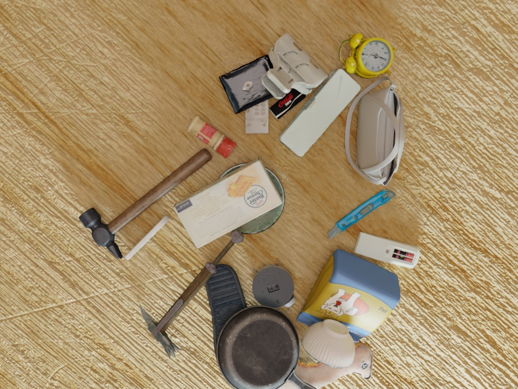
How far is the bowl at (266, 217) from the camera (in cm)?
109.5
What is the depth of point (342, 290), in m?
1.056
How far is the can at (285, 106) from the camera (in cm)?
106.4
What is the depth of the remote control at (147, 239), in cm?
111.0
